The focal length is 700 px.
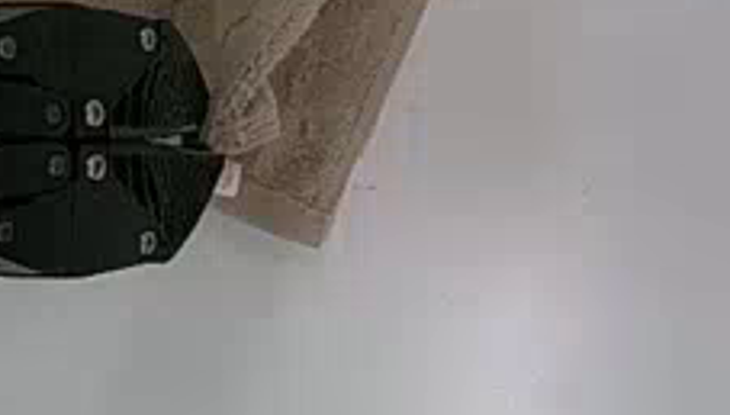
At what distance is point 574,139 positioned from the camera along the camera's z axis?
0.32m

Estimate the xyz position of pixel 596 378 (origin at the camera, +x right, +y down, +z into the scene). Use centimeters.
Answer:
(11.3, 8.3, 33.7)

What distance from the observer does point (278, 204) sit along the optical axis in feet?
0.87

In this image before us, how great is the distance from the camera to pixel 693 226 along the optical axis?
13.92 inches

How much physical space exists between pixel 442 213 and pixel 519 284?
0.05m

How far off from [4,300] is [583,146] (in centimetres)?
24.1

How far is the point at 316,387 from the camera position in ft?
0.94

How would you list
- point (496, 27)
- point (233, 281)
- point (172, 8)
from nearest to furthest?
point (172, 8) → point (233, 281) → point (496, 27)

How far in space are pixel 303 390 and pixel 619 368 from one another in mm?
160

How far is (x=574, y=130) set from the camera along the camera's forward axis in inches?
12.63

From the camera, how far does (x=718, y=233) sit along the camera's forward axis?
0.36 meters

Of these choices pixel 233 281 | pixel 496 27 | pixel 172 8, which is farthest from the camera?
pixel 496 27

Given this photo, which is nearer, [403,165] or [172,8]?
[172,8]

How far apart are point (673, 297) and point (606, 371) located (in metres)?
0.06

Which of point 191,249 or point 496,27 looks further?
point 496,27

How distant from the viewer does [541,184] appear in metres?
0.32

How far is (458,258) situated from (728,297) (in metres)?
0.17

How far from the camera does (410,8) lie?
10.65 inches

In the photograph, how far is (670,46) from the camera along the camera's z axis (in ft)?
1.11

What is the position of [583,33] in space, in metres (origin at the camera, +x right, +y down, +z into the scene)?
(0.105, -0.083, 0.319)

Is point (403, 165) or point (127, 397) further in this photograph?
point (403, 165)

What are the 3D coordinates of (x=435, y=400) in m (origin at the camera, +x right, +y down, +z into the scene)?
(0.031, 0.082, 0.305)

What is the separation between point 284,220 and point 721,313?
0.822 feet
